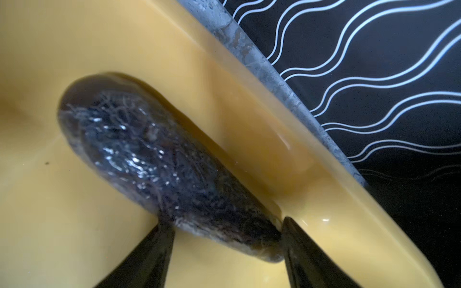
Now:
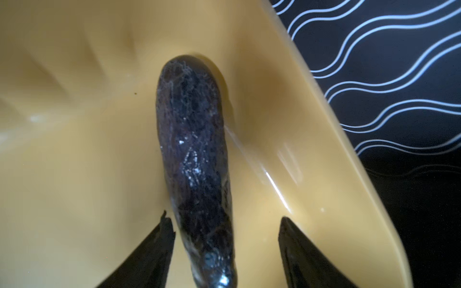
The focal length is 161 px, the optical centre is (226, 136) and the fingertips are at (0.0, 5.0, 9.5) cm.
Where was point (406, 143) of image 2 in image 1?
[421, 142]
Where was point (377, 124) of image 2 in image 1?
[386, 122]
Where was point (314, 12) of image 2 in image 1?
[303, 3]
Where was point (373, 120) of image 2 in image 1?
[381, 118]
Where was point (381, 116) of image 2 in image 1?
[391, 113]
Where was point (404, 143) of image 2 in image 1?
[420, 142]
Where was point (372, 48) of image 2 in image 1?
[376, 37]
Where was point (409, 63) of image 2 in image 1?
[420, 52]
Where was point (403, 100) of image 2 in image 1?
[417, 93]
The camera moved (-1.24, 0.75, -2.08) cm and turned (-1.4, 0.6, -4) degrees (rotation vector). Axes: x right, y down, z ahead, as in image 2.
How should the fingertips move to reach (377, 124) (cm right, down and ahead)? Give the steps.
In image 1: (386, 122)
Lens distortion: small
Corrected for the turn = (386, 122) rotated by (1.4, -0.6, 4) degrees = (384, 129)
Parallax in x = 384 - 377 = 7 px, too small to triangulate
Depth: about 18.2 cm
Right of the camera = (x - centre x) * depth / focal length = (377 - 226) * 18.2 / 161 = 17.1 cm
Down from the camera = (y - centre y) * depth / focal length = (124 - 136) * 18.2 / 161 = -1.4 cm
From the fingertips = (right, down, depth) - fingertips = (17.1, -1.4, 18.2) - (0.0, 5.0, 9.5) = (17.1, -6.4, 8.7) cm
Between the fingers? no
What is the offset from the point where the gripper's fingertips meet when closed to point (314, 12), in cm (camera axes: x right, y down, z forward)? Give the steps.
In image 1: (303, 3)
Lens distortion: small
Corrected for the turn = (303, 3) rotated by (1.4, -0.6, 4) degrees = (312, 3)
Parallax in y = 3 - 12 = -9 px, too small to triangulate
Depth: about 15.6 cm
Right of the camera: about 8.5 cm
Down from the camera: about -11.3 cm
From the fingertips = (right, down, depth) - fingertips = (8.5, -11.3, 15.6) - (0.0, 5.0, 9.5) = (8.5, -16.3, 6.1) cm
Between the fingers? no
